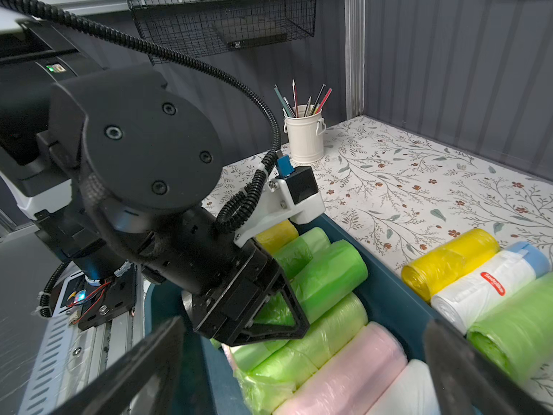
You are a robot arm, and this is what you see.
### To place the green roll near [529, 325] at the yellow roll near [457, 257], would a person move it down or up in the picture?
up

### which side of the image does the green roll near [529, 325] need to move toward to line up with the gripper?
left

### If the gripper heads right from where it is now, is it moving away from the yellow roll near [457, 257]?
nope

